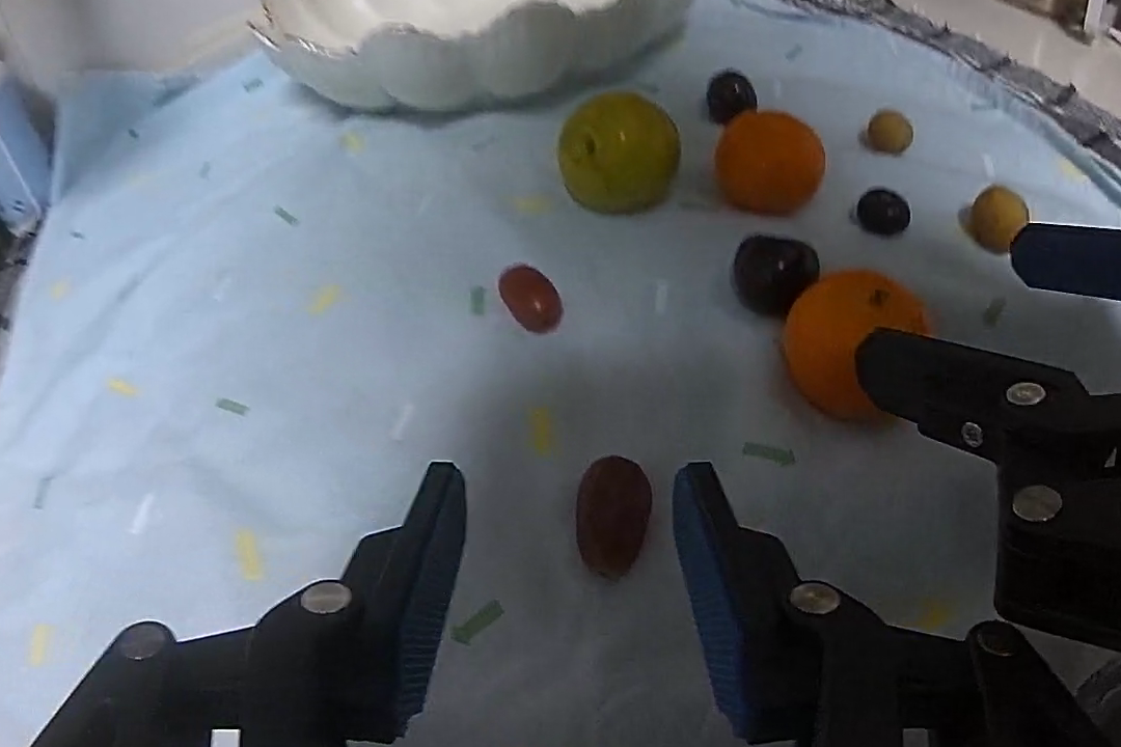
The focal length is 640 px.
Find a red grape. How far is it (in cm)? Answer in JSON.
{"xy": [613, 513], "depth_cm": 15.5}
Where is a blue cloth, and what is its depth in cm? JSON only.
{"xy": [213, 339], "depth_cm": 22.9}
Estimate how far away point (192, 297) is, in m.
0.250
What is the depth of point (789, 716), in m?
0.062
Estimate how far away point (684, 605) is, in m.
0.144
